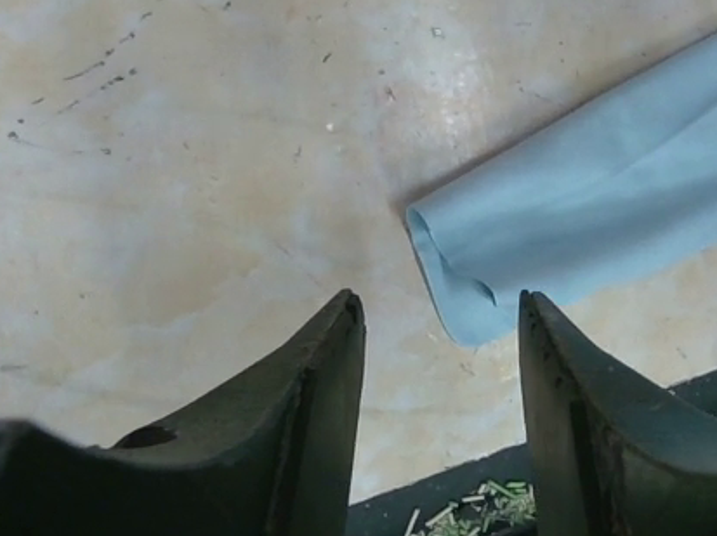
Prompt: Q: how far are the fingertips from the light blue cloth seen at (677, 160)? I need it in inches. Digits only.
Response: 4.6

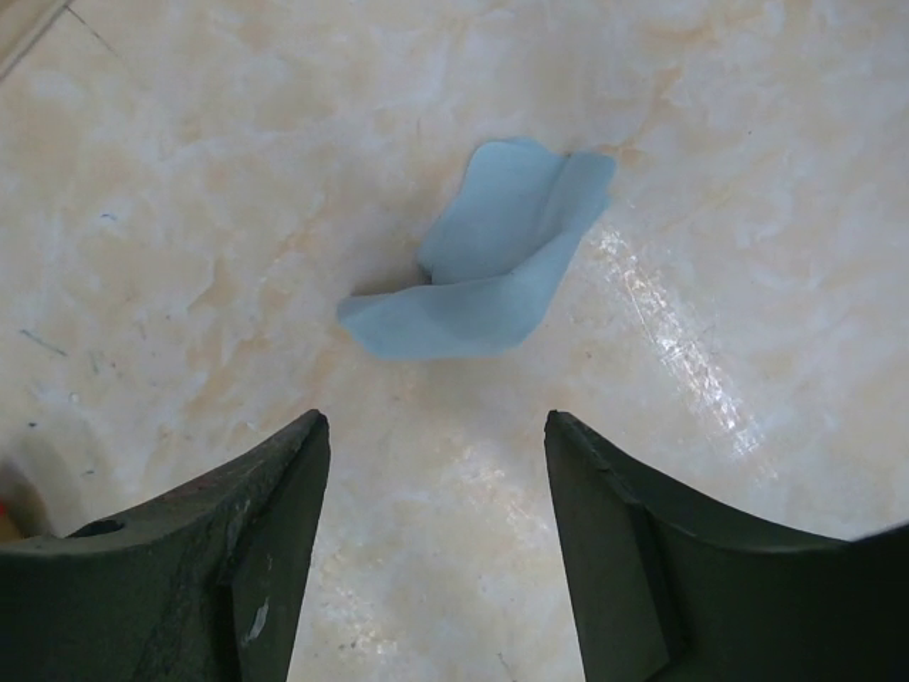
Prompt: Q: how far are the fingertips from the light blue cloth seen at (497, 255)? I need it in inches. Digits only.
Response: 3.3

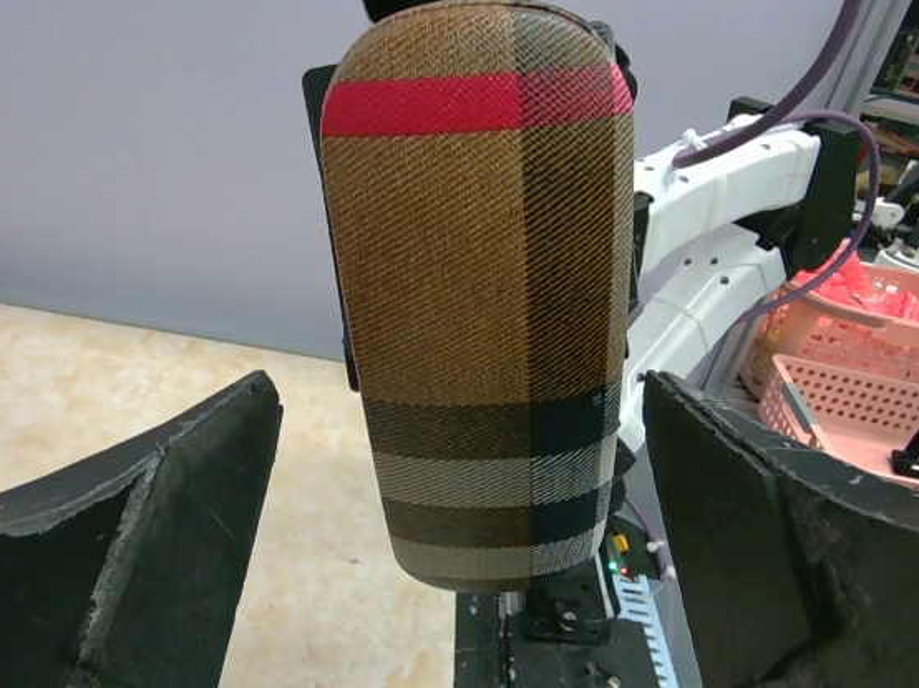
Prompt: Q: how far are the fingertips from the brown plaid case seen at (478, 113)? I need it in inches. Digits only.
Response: 2.5

